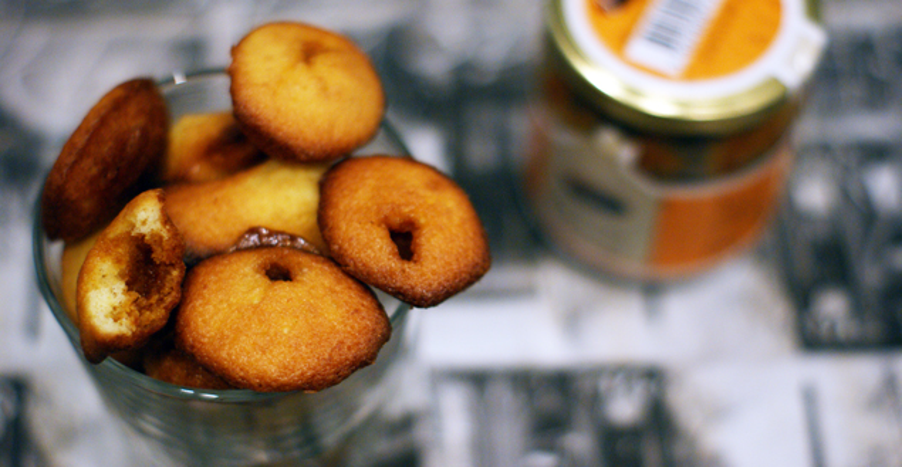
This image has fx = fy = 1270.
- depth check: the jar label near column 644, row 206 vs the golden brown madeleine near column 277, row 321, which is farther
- the jar label
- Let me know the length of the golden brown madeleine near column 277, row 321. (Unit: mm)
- around 43 millimetres
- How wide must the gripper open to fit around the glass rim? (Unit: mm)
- around 78 millimetres
